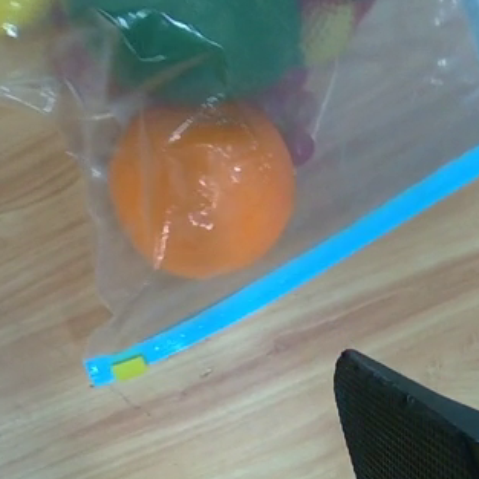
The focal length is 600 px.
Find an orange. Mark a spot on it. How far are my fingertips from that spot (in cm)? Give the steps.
Where the fingertips would meet: at (157, 372), depth ~ 14.9 cm
Orange: at (201, 178), depth ~ 21.0 cm
Forward = object depth - fingertip depth = 21.0 - 14.9 = 6.1 cm
Right of the fingertips ~ 1.5 cm
Down from the fingertips ~ -6.0 cm
Straight-line distance = sqrt(forward**2 + right**2 + down**2) = sqrt(6.1**2 + 1.5**2 + (-6.0)**2) = 8.7 cm
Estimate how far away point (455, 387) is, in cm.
31.4
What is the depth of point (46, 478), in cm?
29.7
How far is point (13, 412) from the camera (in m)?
0.29
